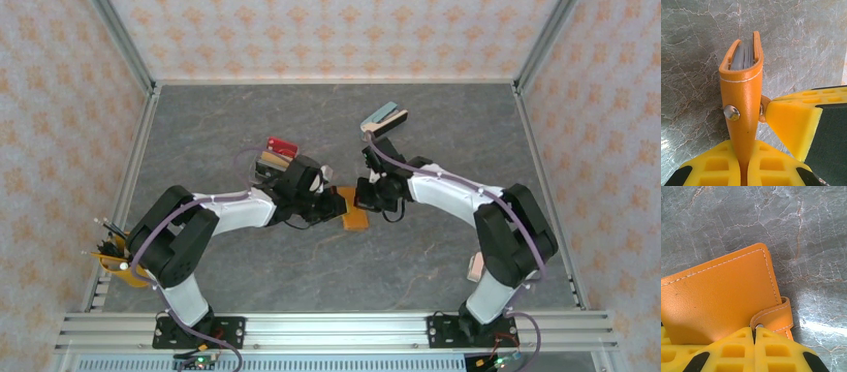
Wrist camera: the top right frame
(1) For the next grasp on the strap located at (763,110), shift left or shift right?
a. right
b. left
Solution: a
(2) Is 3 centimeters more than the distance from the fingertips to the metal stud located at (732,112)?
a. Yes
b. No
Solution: b
